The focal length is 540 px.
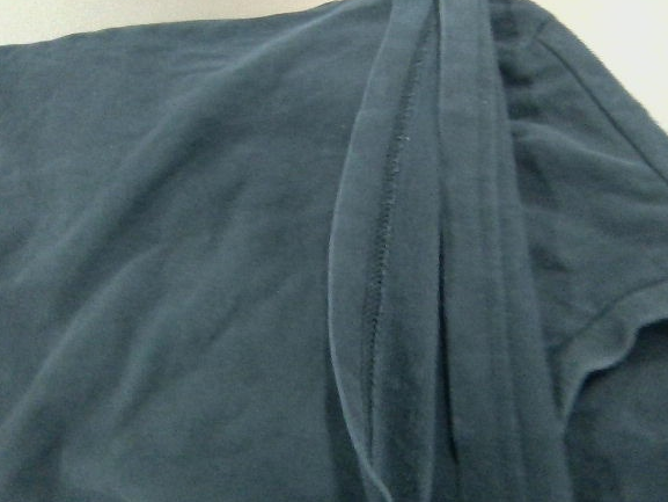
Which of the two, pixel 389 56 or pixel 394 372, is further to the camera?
pixel 389 56

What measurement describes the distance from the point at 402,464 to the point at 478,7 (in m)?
0.19

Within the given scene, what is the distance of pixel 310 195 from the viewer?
0.754 feet

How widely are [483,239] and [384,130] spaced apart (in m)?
0.06

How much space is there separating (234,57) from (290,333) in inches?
5.67

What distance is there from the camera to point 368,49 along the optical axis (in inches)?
9.69

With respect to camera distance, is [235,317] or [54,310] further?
[54,310]

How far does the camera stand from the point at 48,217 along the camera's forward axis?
26.3cm

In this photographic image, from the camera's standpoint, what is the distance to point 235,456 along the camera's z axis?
0.655 ft

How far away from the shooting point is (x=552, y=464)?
169 millimetres

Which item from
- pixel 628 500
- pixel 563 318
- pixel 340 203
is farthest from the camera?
pixel 340 203

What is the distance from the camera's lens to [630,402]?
171mm

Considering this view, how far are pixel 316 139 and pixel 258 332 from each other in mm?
88

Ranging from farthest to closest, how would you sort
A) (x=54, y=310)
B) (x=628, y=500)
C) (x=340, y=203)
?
(x=54, y=310), (x=340, y=203), (x=628, y=500)

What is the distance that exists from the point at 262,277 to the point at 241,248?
0.02m

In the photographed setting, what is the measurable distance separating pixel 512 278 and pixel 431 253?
1.20 inches

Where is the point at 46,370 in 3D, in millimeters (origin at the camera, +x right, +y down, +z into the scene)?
(-127, 53, 239)

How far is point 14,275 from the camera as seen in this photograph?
26.1cm

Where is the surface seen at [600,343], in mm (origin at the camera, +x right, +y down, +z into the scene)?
(89, 31, 177)

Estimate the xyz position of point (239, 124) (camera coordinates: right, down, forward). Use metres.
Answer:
(-0.044, -0.059, 0.250)

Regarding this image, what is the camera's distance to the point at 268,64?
10.04 inches

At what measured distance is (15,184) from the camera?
0.28 metres

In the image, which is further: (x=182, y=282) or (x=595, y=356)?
(x=182, y=282)
